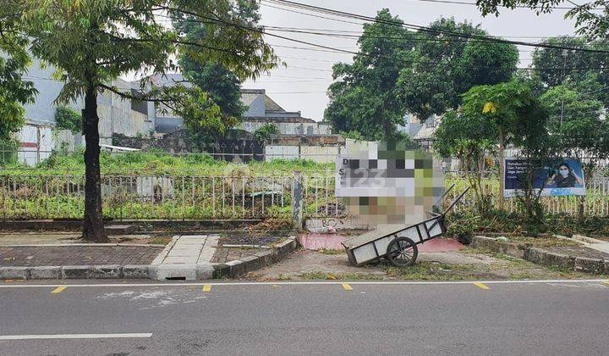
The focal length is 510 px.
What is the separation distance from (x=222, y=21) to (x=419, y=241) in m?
5.56

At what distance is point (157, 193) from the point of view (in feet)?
36.9

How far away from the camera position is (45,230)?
10.9 metres

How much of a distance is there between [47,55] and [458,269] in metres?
7.50

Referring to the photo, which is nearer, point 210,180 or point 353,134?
point 210,180

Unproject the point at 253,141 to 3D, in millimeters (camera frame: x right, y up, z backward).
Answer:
(-3743, 2629, -37312)

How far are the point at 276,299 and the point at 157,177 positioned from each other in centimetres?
574

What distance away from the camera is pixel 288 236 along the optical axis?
1077 centimetres

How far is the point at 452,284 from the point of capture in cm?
732

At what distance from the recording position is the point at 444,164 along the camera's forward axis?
10977mm

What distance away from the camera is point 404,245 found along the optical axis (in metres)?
8.40

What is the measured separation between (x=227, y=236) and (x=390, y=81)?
3405 cm

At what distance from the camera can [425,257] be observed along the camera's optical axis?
9.52m

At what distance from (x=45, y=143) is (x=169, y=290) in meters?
23.1

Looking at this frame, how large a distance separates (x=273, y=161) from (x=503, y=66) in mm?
14030

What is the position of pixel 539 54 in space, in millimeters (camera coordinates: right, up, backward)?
(17914, 9393, -38938)

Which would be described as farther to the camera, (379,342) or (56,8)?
(56,8)

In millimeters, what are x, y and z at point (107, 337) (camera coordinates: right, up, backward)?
(-1816, -1472, -4711)

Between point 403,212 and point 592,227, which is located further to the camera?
point 592,227

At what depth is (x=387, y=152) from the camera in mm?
8797

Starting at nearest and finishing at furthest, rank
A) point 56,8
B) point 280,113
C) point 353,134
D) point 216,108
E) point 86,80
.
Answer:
1. point 56,8
2. point 86,80
3. point 216,108
4. point 353,134
5. point 280,113

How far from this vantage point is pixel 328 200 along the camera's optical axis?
1155 cm

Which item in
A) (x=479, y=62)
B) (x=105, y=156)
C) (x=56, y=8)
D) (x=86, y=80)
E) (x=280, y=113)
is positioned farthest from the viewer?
(x=280, y=113)
